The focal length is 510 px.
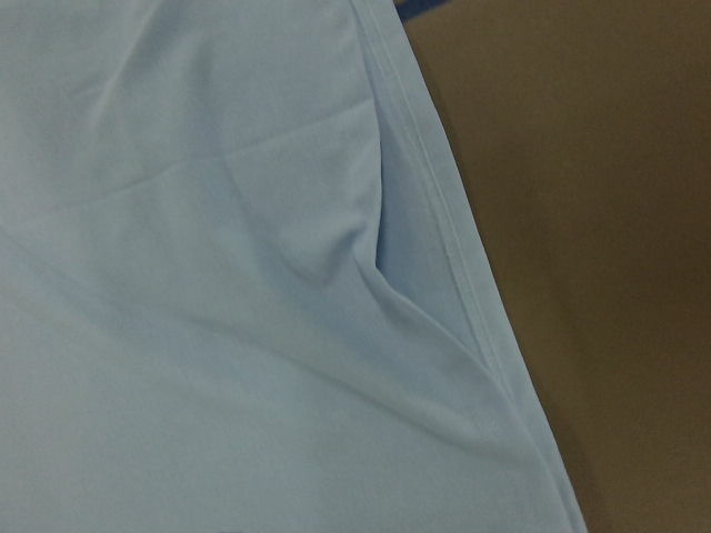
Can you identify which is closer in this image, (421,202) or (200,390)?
(421,202)

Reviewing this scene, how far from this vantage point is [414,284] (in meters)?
0.254

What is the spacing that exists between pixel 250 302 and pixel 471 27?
0.175m

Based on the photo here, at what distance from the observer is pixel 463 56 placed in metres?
0.248

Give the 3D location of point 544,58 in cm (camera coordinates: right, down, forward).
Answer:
(8.9, -9.8, 24.2)

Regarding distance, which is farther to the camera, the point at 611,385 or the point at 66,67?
the point at 66,67

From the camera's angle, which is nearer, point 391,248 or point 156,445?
point 391,248

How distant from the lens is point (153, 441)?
0.278 m

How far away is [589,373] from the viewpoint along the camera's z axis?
245mm

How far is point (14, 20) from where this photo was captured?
0.283m

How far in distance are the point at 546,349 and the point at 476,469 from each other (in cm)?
6.9

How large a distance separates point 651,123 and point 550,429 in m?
0.151

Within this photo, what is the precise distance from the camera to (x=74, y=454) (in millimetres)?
286

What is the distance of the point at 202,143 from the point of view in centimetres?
26.4

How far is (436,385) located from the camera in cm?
25.5

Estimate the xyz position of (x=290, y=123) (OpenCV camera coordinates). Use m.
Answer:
(-0.033, -0.071, 0.257)

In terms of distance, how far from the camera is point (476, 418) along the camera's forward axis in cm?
25.3

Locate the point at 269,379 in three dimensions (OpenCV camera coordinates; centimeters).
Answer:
(-4.6, 6.0, 26.8)

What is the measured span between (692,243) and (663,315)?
0.036 metres

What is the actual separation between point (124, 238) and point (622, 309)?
0.833 ft

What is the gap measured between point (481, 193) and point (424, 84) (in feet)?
0.195
